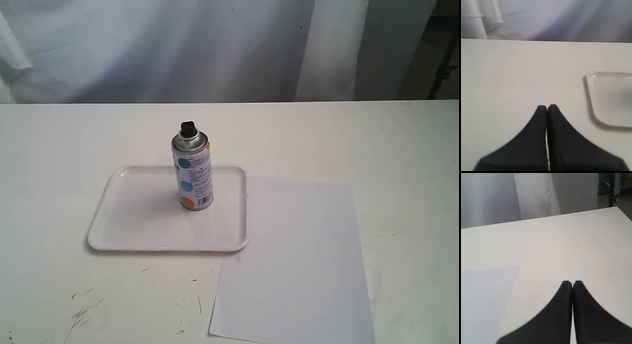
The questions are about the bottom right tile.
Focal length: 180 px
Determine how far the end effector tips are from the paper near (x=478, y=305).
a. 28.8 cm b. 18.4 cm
a
